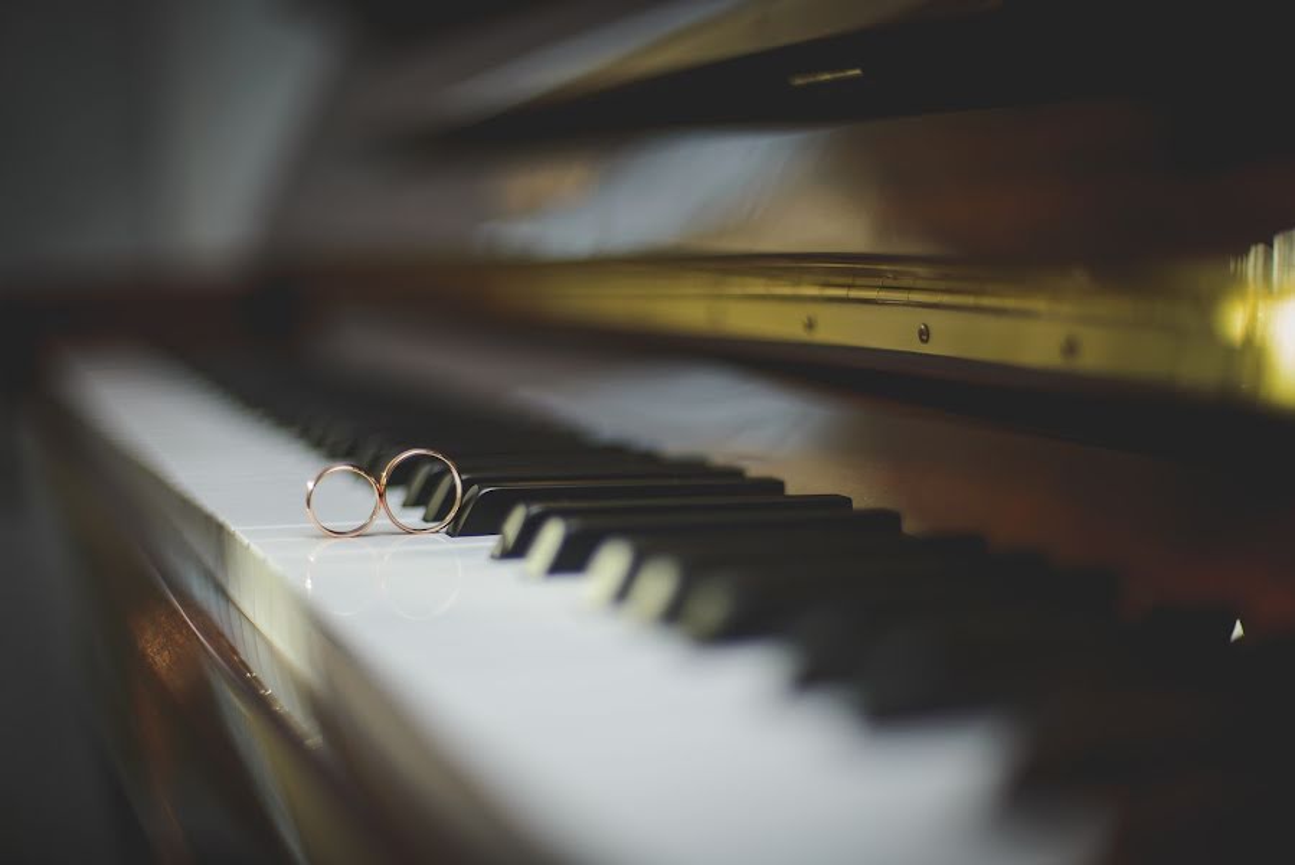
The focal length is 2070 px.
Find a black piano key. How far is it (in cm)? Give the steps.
Location: (1024, 658)
Edge pixels: (854, 678), (1223, 635)
Apparent size = sqrt((1223 - 854)^2 + (678 - 635)^2) = 371 px
Physical size: about 7.0 cm
Depth = focal length * physical size / apparent size = 2070 * 7.0 / 371 = 39.1 cm
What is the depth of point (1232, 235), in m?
0.457
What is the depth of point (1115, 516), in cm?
48.5
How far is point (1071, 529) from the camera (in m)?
0.496
